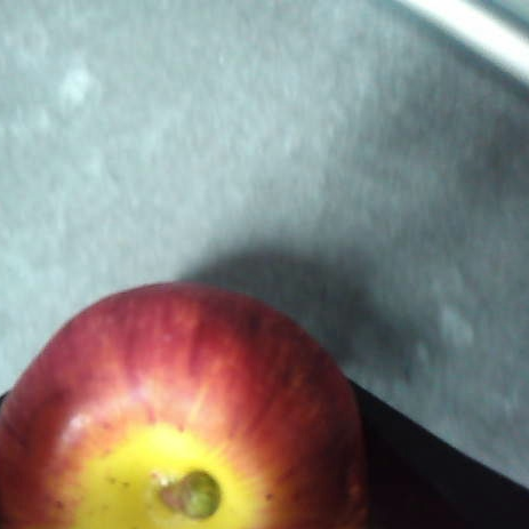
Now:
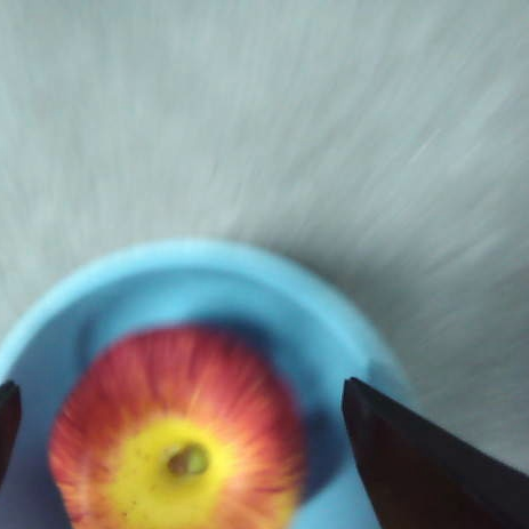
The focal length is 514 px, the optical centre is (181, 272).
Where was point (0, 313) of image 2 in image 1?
out of view
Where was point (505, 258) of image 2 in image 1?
out of view
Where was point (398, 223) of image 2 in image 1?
out of view
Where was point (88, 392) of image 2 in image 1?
moved
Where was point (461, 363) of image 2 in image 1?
out of view
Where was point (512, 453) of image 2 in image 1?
out of view
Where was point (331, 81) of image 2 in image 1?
out of view
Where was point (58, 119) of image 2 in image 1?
out of view
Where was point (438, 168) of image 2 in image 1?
out of view
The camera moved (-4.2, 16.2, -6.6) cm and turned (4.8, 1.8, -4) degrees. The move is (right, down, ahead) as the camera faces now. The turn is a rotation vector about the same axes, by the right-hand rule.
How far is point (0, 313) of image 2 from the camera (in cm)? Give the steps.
In image 1: out of view, so can't triangulate
Depth ~ 19.8 cm
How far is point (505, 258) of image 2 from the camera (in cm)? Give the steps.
In image 1: out of view, so can't triangulate
Depth ~ 17.3 cm
